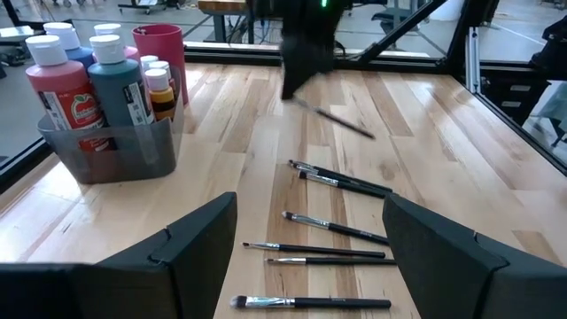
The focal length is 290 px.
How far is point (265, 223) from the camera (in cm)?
31.7
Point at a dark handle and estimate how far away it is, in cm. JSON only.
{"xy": [304, 302], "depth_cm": 24.4}
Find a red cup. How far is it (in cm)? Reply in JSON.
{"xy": [158, 38], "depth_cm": 44.4}
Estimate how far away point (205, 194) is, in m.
0.351
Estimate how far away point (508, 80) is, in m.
0.706
